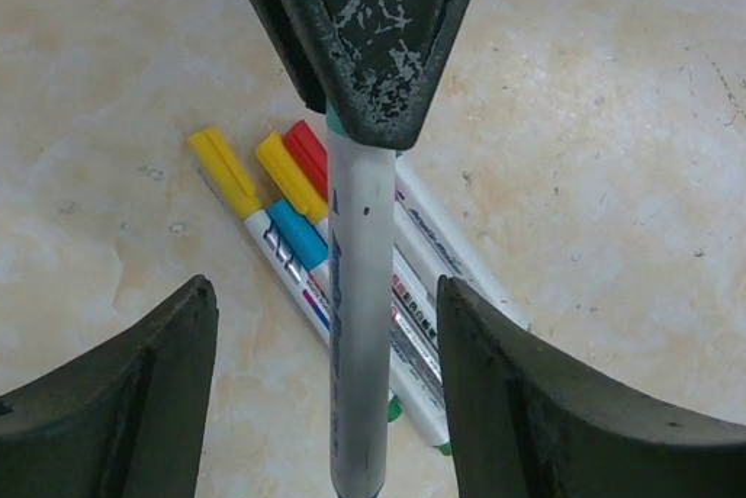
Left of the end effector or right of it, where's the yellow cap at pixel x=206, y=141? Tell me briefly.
Should be left.
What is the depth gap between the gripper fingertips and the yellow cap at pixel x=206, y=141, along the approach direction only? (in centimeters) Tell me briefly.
10.3 centimetres from the fingertips.
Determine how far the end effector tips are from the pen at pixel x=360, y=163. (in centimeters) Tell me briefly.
My estimate: 5.0 centimetres.
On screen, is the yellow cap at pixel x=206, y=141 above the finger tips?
Yes.
